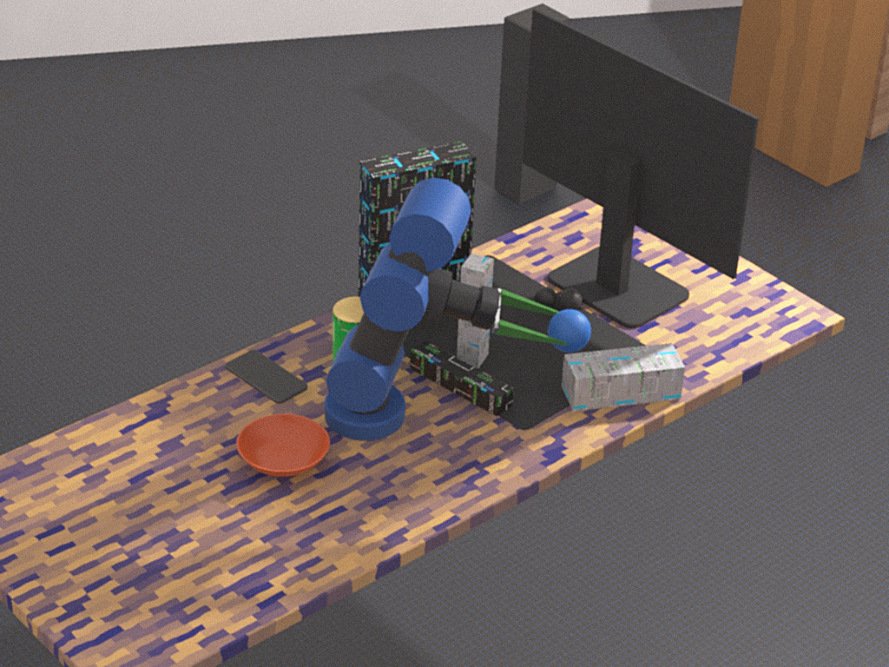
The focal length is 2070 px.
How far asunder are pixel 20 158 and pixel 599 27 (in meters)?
1.871

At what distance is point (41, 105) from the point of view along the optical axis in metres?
5.917

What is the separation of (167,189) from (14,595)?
2652mm

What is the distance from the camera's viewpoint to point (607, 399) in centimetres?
343.9

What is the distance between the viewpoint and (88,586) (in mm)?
3054

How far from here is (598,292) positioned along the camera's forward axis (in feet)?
12.187

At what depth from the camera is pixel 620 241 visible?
11.962ft

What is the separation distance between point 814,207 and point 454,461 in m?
2.552

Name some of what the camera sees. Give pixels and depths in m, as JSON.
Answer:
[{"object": "phone", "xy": [266, 376], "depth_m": 3.477}, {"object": "bowl", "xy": [283, 444], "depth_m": 3.337}]

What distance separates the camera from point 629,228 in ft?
11.924

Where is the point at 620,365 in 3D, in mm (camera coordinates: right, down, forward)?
(291, 52, 3435)

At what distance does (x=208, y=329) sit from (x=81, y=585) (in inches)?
79.93

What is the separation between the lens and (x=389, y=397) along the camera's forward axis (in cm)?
339.8

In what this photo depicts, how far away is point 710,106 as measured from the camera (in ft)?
11.141

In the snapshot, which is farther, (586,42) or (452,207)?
(586,42)

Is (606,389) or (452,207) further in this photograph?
(606,389)

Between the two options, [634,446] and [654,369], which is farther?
[634,446]

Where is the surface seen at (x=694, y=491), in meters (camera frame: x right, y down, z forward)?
(0.557, 0.350, 4.610)
